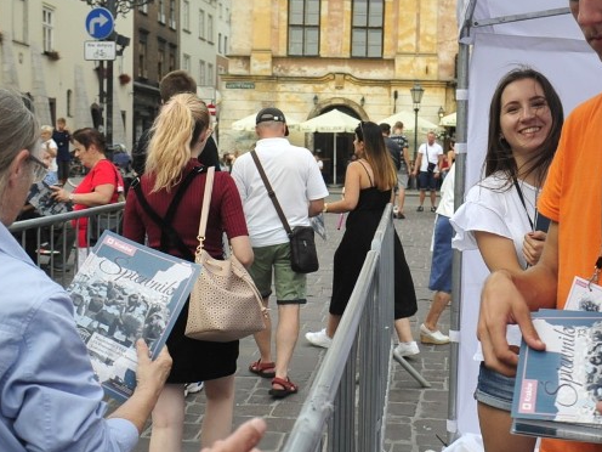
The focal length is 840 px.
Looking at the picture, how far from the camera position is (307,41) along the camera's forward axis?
121 feet

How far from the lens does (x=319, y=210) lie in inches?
258

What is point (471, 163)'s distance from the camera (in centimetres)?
480

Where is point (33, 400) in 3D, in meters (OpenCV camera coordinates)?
(-0.56, 0.37, 1.82)

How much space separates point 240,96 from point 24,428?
35.6 m

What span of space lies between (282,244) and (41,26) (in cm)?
3346

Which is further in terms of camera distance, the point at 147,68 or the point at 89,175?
the point at 147,68

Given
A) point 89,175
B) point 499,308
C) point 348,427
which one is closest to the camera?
point 499,308

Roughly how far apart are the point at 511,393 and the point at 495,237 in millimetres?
873

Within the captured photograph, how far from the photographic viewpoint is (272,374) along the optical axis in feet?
21.7

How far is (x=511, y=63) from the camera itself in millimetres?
4702

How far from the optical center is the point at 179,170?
13.4ft

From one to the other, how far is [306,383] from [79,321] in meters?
3.60

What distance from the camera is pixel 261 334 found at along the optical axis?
6597 millimetres

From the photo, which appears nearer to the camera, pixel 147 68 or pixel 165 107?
pixel 165 107

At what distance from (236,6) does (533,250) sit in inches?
1373

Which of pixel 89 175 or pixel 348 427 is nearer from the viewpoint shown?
pixel 348 427

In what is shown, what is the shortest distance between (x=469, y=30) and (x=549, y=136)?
4.52 ft

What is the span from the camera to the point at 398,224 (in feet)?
63.9

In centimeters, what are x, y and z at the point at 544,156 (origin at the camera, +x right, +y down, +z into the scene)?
(100, -29, 338)

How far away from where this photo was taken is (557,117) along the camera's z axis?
3.40 metres

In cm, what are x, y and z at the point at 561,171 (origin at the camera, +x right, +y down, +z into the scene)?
(67, -14, 211)

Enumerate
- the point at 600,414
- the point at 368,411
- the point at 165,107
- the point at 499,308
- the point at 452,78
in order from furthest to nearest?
1. the point at 452,78
2. the point at 165,107
3. the point at 368,411
4. the point at 499,308
5. the point at 600,414
